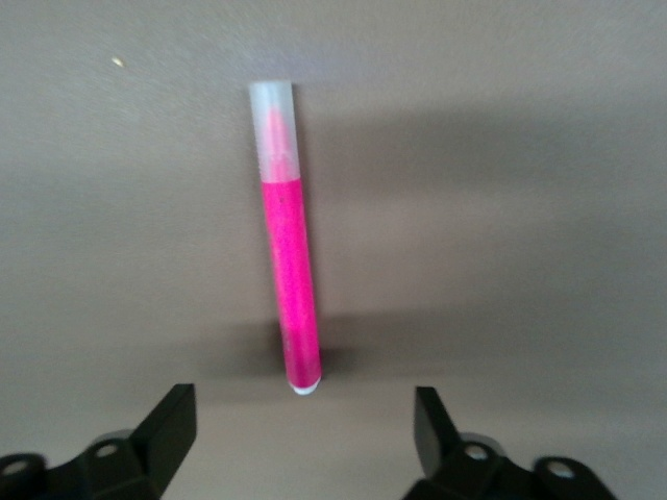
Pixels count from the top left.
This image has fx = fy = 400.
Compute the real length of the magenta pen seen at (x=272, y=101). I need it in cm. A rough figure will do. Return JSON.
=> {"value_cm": 13}
